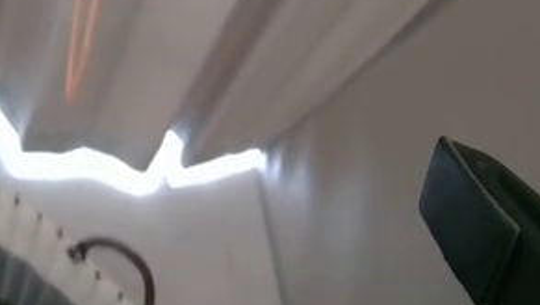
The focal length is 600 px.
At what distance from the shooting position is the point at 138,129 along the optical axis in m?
1.339

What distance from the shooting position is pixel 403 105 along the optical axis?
1.302 m

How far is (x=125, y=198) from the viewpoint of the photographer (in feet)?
4.468

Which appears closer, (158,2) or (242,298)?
(158,2)

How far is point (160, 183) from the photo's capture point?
1437mm

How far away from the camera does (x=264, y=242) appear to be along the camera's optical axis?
59.66 inches

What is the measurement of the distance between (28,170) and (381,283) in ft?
2.572

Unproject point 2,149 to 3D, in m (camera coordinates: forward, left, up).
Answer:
(1.251, 0.592, 0.009)

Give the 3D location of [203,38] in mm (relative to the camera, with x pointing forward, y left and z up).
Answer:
(1182, 135, 226)

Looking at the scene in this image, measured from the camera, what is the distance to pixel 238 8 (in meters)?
1.162

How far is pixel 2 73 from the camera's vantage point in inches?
46.04

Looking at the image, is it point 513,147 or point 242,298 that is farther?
point 242,298

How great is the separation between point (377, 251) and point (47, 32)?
782 mm

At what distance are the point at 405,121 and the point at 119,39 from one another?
59.9 centimetres

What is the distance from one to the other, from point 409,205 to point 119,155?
640 millimetres

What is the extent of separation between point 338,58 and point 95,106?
0.535 metres

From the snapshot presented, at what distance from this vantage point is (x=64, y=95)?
1.188m

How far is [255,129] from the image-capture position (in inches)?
59.67

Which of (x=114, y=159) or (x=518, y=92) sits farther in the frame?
(x=114, y=159)

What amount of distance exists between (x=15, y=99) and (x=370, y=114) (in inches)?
30.17

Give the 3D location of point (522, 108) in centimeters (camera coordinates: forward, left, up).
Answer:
(110.0, -41.5, 7.3)
